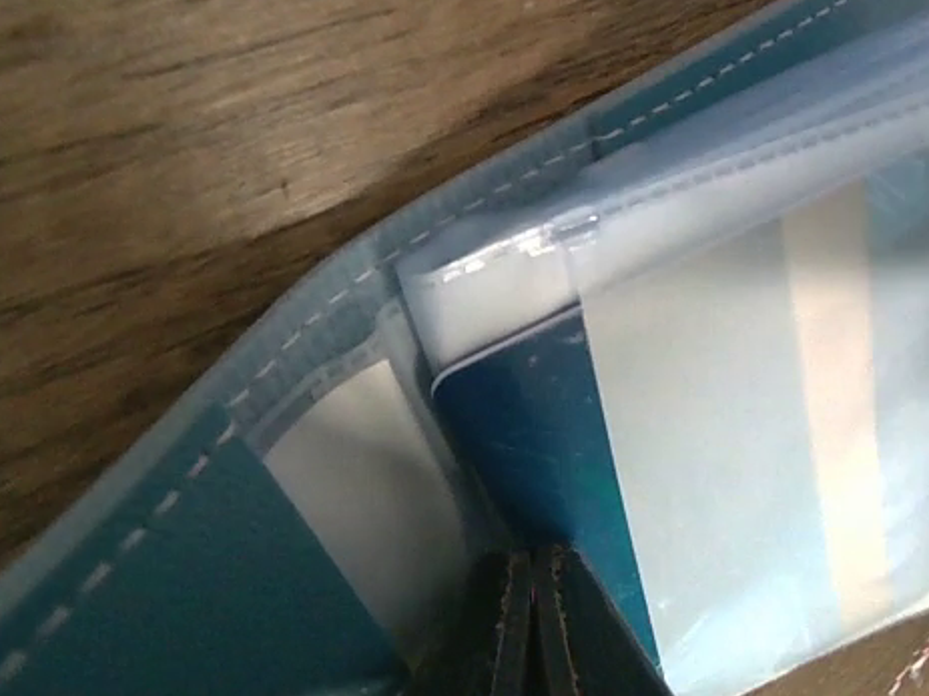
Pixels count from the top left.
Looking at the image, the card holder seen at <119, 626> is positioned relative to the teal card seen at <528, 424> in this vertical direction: down.
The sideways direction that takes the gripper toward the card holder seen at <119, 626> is left.
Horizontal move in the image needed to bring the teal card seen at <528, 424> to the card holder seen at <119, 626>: left.
